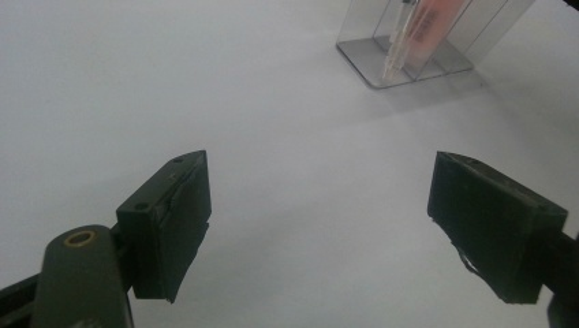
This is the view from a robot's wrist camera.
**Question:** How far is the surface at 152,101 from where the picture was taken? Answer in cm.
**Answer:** 17.1 cm

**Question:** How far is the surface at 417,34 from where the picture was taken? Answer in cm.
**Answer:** 19.0 cm

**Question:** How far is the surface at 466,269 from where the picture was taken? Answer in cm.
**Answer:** 15.1 cm

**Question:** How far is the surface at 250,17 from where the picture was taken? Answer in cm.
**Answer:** 24.3 cm

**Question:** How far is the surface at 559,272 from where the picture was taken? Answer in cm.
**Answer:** 6.3 cm

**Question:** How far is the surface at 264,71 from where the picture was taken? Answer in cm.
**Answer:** 20.7 cm

